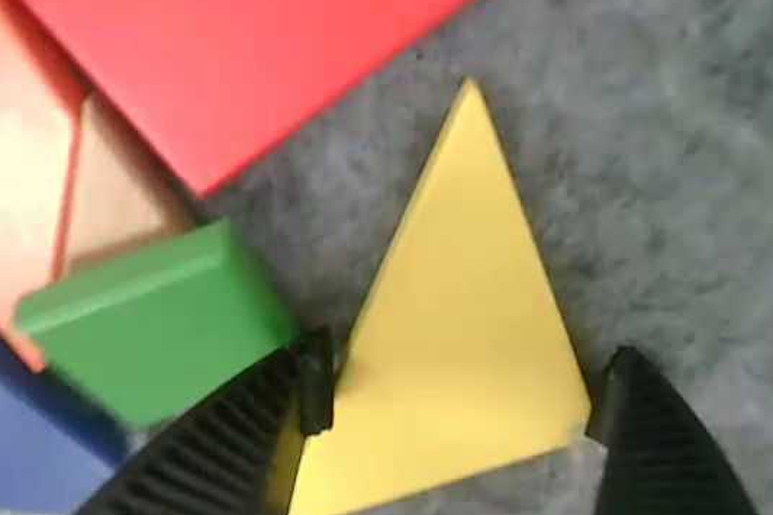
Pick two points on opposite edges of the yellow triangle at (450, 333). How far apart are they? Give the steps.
True span ≈ 4.4 cm
Endpoints: (367, 300), (584, 386)
Span in pixels = √((584 - 367)² + (386 - 300)²) = 233 px
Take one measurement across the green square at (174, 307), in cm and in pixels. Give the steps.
True span ≈ 3.9 cm
Endpoints: (66, 378), (251, 258)
Span in pixels = √((251 - 66)² + (378 - 258)²) = 221 px
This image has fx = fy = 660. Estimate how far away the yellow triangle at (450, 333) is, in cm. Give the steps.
Depth = focal length · true span / span in pixels = 660 · 4.4 / 233 = 12.5 cm
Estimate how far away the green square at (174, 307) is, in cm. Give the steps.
Depth = focal length · true span / span in pixels = 660 · 3.9 / 221 = 11.6 cm
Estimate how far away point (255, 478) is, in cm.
9.1
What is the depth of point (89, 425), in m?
0.128
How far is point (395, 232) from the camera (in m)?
0.114
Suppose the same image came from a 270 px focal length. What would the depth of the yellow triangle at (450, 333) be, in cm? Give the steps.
Depth = focal length · true span / span in pixels = 270 · 4.4 / 233 = 5.1 cm
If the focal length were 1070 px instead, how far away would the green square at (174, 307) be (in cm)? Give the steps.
Depth = focal length · true span / span in pixels = 1070 · 3.9 / 221 = 18.9 cm
